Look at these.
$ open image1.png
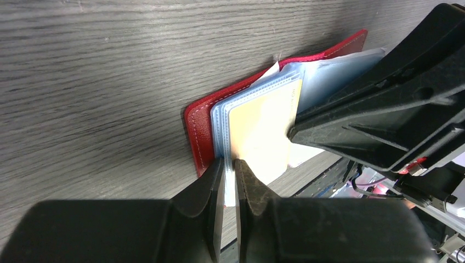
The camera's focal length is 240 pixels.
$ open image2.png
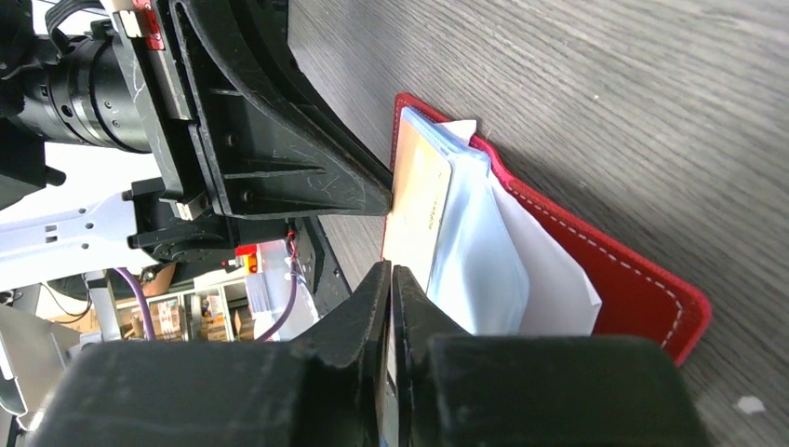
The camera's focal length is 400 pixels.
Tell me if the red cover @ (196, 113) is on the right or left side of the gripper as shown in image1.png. left
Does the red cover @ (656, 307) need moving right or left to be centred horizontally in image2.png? left
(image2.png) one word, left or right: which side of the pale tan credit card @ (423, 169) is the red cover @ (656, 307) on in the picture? right
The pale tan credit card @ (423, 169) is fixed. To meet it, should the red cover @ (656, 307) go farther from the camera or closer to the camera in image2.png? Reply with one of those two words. farther
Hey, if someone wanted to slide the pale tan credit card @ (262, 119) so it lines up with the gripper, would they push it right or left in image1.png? left
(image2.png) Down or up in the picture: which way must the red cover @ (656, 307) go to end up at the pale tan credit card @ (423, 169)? up
